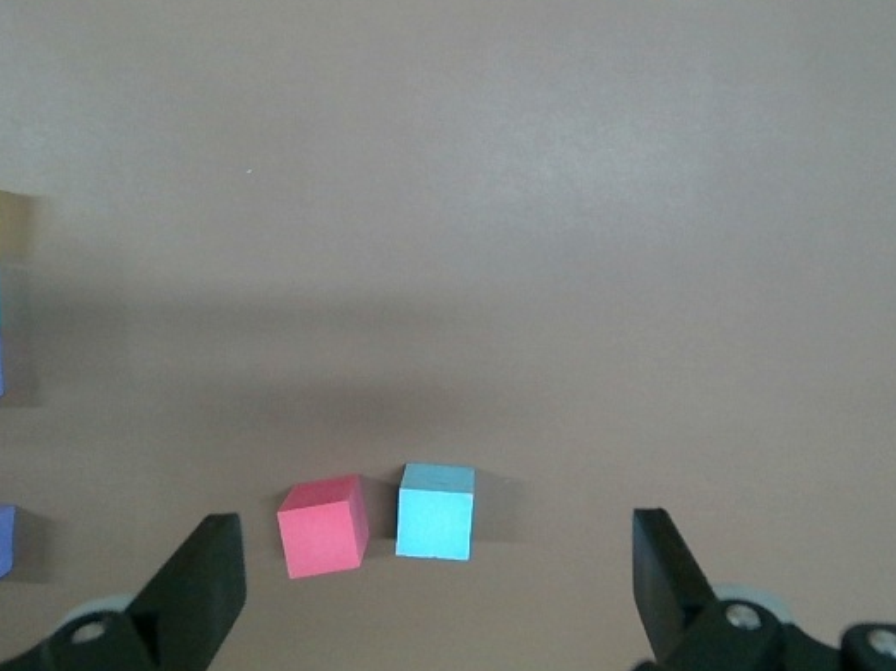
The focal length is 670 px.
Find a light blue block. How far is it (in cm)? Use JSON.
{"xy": [436, 490], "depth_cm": 55.2}
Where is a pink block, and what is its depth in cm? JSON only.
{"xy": [321, 516], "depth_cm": 54.4}
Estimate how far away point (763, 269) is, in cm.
58.7
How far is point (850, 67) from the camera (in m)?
0.571
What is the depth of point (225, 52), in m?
0.560
